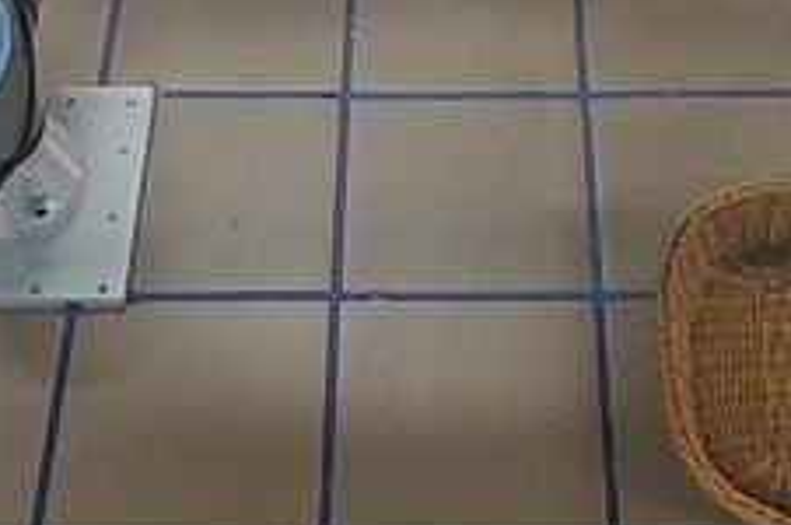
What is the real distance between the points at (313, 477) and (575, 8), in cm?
59.1
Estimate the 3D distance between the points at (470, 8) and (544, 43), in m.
0.090
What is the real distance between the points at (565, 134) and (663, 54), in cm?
15.1
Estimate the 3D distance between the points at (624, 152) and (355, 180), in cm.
26.4
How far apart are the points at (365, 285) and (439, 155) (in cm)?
16.5
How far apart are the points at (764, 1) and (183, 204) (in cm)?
63.8
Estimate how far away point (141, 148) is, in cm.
125.4
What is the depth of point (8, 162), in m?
1.120
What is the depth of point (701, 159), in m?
1.259
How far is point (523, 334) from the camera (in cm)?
116.0
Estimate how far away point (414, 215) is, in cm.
123.0
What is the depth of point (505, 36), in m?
1.342
